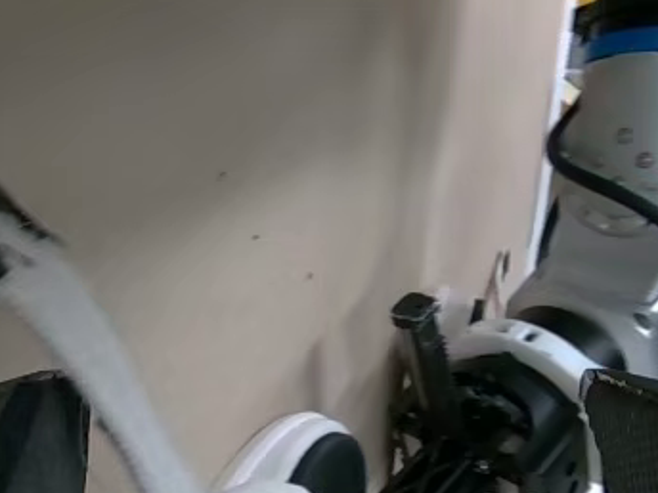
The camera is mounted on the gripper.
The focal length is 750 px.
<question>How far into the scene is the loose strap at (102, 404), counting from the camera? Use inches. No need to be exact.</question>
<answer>3 in</answer>
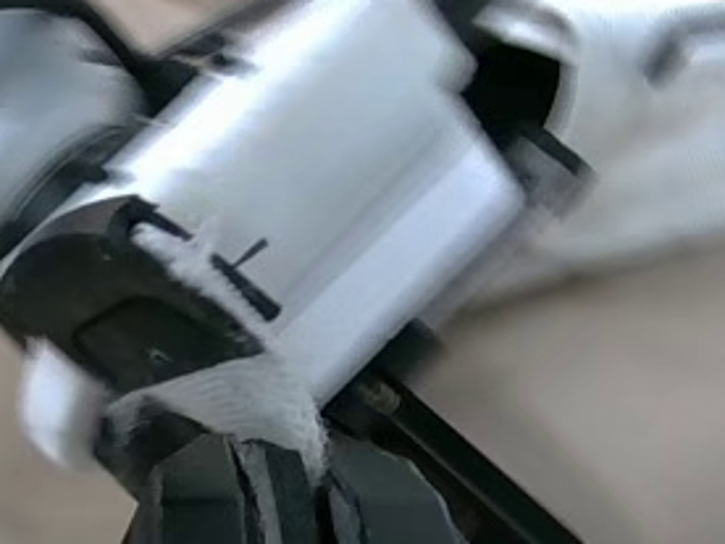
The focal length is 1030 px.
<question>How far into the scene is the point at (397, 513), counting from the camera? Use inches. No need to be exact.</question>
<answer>3 in</answer>
